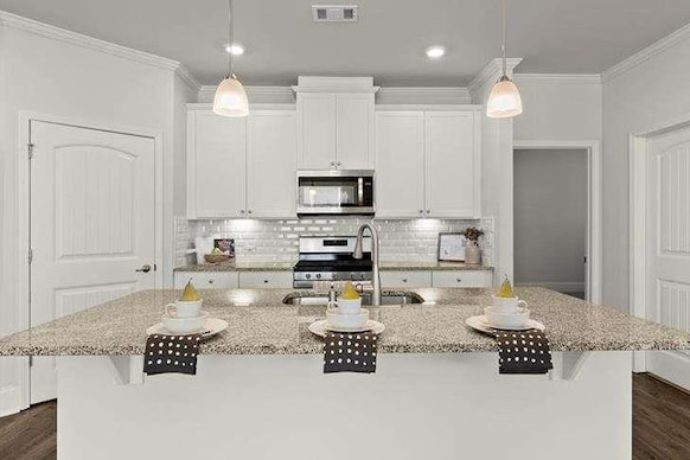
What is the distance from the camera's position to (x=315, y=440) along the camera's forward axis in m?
1.71

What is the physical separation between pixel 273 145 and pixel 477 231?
2.05m

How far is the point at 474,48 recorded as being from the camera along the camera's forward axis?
358cm

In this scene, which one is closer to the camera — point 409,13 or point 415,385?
point 415,385

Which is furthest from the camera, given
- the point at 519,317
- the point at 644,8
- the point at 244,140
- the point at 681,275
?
the point at 244,140

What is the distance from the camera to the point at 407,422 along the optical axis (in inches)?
67.4

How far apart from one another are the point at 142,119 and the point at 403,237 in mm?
2552

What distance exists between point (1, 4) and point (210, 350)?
295cm

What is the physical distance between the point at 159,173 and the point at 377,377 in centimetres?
289

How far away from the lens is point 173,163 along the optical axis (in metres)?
3.96

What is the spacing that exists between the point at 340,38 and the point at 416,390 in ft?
8.65

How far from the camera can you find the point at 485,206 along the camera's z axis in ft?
13.9

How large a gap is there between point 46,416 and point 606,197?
474cm

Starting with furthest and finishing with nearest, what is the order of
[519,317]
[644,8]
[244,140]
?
[244,140], [644,8], [519,317]

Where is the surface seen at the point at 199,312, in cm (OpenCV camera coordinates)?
(-46, 26, 148)

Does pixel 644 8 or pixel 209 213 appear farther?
pixel 209 213

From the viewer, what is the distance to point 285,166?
4.26 metres

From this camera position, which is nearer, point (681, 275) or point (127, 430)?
point (127, 430)

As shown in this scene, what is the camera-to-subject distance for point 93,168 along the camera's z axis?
11.5ft

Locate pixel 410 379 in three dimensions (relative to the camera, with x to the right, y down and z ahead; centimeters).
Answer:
(24, 56, 172)

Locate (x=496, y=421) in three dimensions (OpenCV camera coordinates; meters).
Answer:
(0.56, 0.71, 1.72)

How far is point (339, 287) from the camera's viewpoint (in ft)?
7.62

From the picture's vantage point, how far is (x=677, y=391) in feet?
11.3
